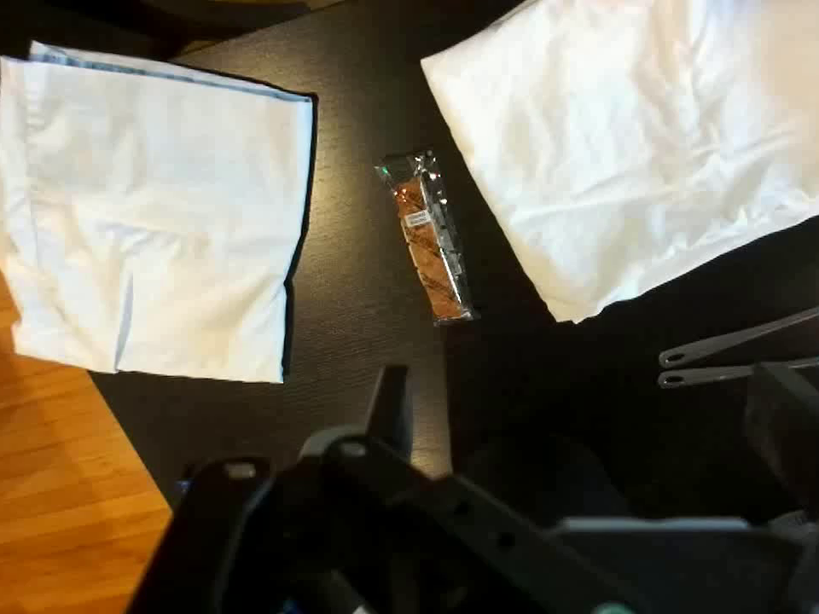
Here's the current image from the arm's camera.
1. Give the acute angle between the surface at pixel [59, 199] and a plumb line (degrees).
84 degrees
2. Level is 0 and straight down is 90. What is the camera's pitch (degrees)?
66 degrees
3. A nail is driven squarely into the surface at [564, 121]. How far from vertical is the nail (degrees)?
3 degrees
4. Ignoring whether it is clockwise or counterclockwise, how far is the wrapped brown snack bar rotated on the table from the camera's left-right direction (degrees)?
72 degrees
